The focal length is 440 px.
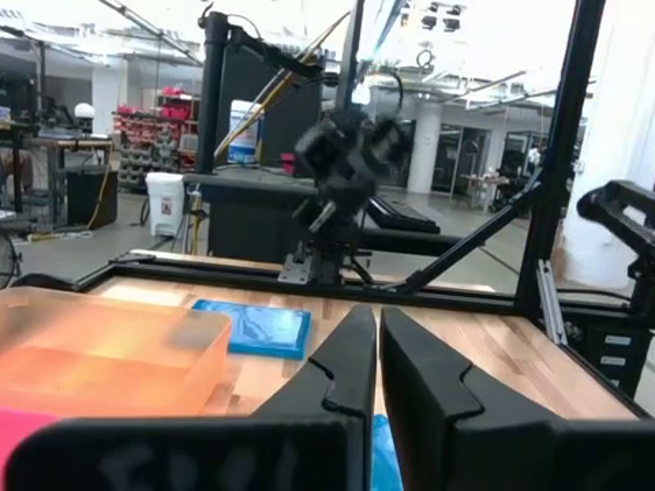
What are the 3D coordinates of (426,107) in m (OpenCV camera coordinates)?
(1.028, -1.434, 4.553)

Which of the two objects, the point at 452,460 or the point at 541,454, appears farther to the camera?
the point at 452,460

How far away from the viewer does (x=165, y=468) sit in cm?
3.6

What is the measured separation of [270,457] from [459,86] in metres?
5.009

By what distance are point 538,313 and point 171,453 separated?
0.762 metres

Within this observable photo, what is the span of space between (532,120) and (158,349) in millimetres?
4759

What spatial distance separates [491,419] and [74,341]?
0.499m

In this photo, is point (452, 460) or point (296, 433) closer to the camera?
point (296, 433)

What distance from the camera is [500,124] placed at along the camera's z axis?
14.834 ft

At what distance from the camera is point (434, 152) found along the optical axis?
4633mm

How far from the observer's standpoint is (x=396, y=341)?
0.284 feet

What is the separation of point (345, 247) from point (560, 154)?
0.380m

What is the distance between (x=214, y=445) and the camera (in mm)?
35

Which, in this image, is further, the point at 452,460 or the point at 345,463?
the point at 452,460

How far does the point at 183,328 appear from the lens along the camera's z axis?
1.501 feet

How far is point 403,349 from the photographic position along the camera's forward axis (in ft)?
0.268

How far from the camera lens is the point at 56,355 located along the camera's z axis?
0.451 metres

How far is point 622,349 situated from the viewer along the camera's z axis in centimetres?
68.8

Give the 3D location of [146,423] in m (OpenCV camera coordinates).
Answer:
(-0.014, 0.014, 0.035)

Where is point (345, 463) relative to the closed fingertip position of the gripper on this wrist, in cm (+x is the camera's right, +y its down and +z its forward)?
(-1.2, -0.2, -7.3)

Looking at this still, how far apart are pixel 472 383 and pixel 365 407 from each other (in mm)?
18

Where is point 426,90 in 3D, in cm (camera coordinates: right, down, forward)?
(103.5, -161.4, 458.2)

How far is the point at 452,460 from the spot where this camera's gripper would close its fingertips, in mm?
52
